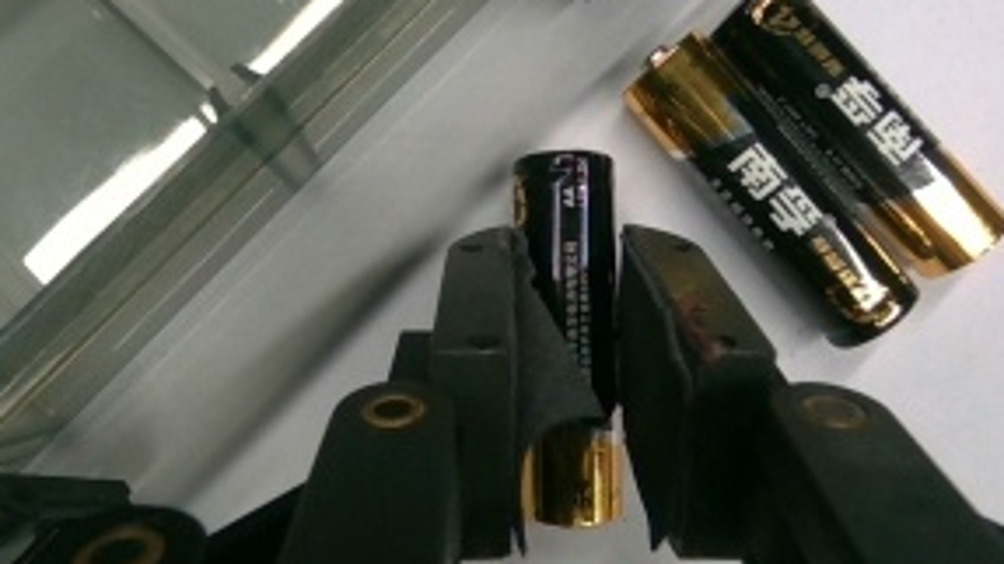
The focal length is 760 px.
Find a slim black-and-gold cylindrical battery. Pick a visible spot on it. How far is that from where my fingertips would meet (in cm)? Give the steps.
Where the fingertips would meet: pixel (559, 306), depth ≈ 11.4 cm
Slim black-and-gold cylindrical battery: pixel (942, 222), depth ≈ 10.5 cm
Forward = object depth - fingertip depth = 10.5 - 11.4 = -0.9 cm
Right of the fingertips ≈ 5.3 cm
Down from the fingertips ≈ -1.2 cm
Straight-line distance = √(forward² + right² + down²) = √((-0.9)² + 5.3² + (-1.2)²) = 5.5 cm
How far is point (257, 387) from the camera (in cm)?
10.6
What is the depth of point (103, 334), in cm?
8.0
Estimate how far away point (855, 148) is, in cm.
10.5
